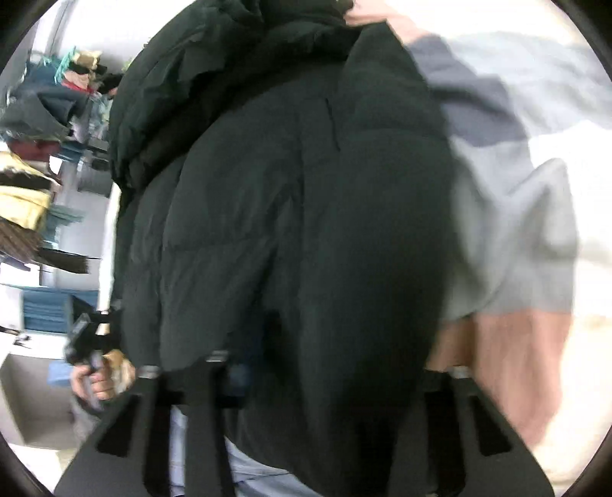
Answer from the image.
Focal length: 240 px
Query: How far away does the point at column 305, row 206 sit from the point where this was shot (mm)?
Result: 133
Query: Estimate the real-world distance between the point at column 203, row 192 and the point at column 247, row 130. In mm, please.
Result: 68
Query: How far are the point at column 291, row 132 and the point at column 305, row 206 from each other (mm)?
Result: 65
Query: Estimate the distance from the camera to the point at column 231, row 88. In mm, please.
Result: 183
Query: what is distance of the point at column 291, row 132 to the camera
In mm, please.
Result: 155
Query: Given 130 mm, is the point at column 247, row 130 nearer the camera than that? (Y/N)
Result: N.
